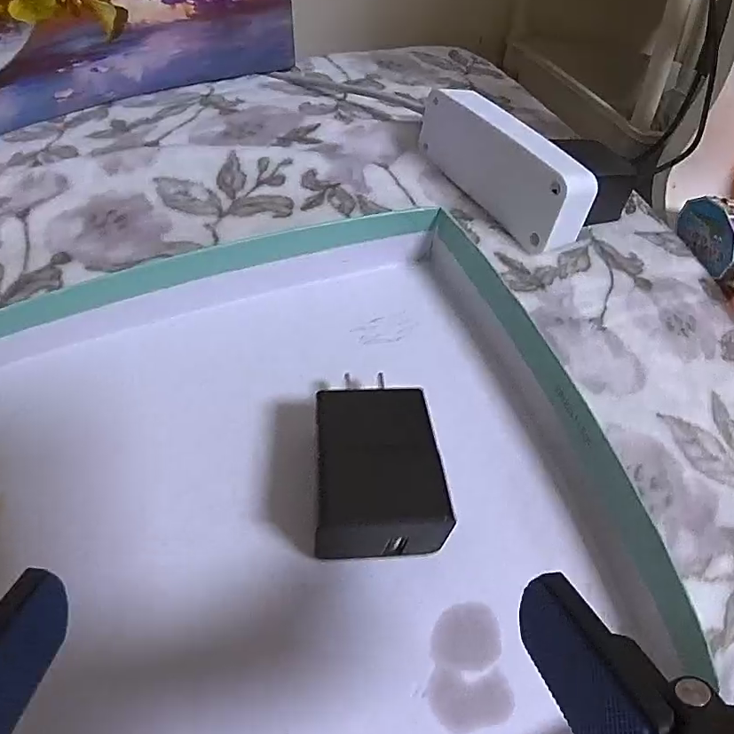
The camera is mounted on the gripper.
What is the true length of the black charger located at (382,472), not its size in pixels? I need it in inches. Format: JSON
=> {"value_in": 2.2}
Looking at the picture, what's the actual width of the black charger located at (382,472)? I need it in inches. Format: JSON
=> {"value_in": 1.5}
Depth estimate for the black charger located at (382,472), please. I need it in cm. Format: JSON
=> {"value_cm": 16.3}
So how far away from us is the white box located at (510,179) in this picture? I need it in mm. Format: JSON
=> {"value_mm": 252}
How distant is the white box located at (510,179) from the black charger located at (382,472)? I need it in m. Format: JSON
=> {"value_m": 0.189}
